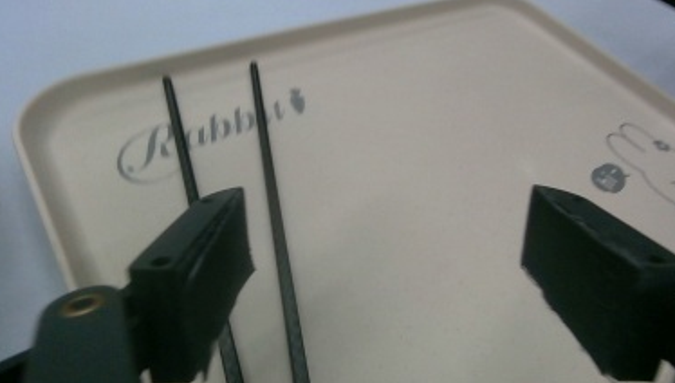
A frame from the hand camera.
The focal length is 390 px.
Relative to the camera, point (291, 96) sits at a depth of 22 centimeters.
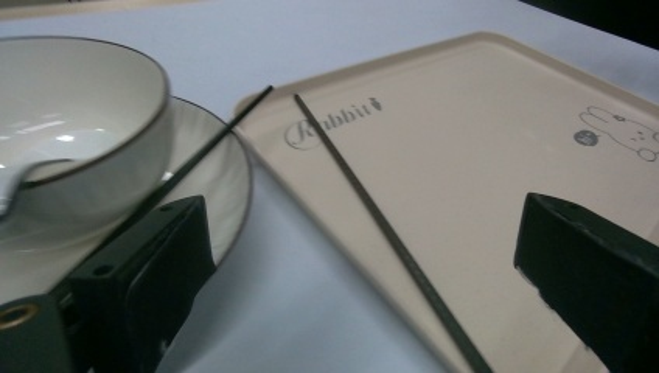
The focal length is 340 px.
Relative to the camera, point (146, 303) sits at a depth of 6 centimeters.
